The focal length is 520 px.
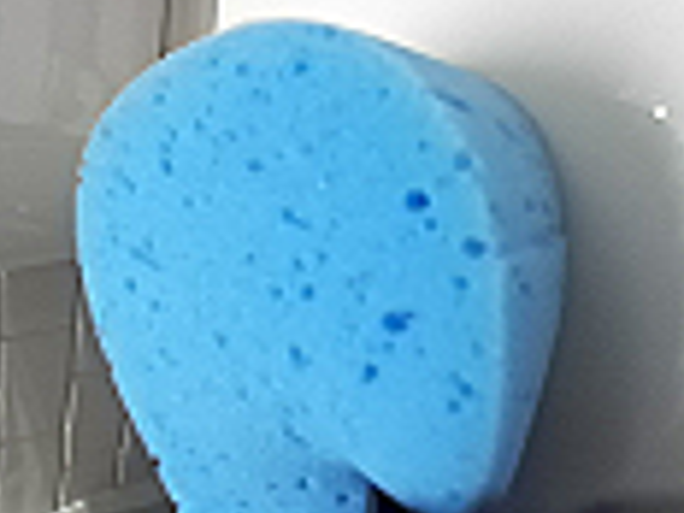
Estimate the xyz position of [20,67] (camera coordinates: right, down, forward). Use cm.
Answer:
(-18.5, -10.9, 29.1)

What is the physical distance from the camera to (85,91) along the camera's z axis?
316 mm

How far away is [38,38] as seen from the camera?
0.290 meters

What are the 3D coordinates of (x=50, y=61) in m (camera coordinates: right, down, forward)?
(-0.172, -0.115, 0.298)

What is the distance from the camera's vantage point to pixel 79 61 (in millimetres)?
307

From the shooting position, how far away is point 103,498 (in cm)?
78.4

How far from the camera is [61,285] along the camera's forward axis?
58.3 centimetres

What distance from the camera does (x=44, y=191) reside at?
1.098 ft

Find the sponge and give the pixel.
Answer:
[327, 274]

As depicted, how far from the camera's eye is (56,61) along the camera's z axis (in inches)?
11.81

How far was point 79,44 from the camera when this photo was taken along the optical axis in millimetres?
303
